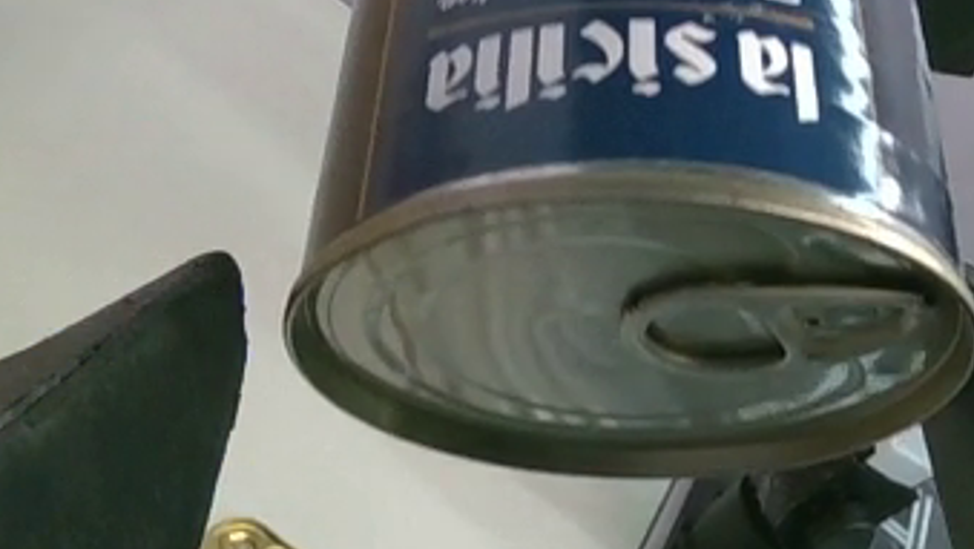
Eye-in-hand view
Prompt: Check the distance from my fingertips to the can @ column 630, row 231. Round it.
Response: 5 centimeters

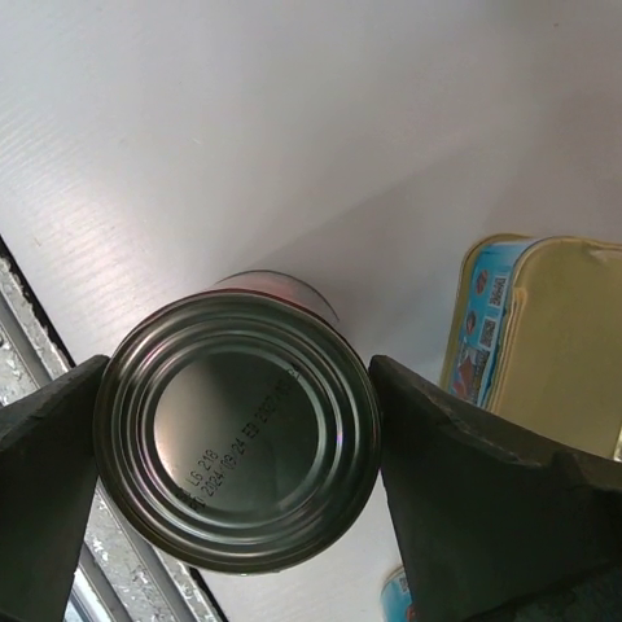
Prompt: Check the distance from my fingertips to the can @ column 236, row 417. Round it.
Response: 3 centimeters

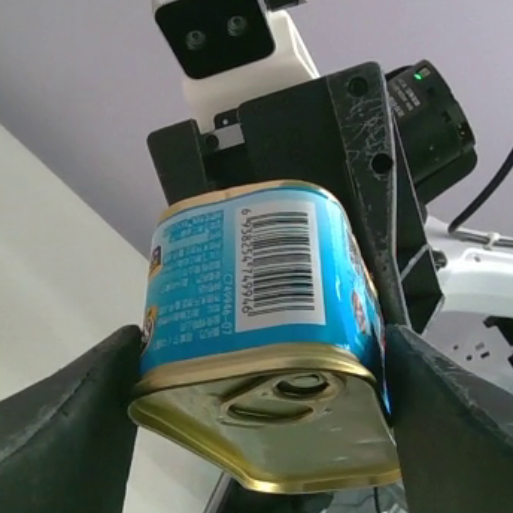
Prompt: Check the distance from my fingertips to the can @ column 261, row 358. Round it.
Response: 4 centimeters

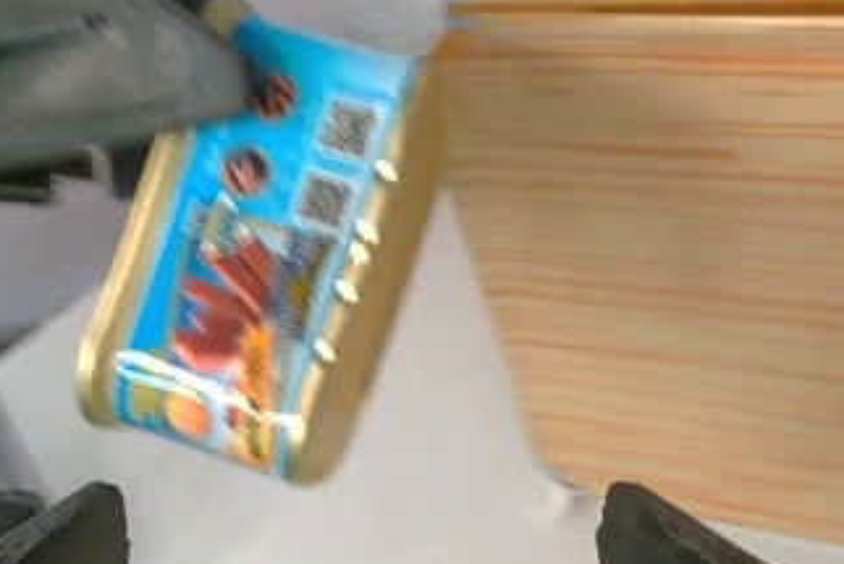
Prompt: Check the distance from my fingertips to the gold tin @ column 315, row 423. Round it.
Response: 6 centimeters

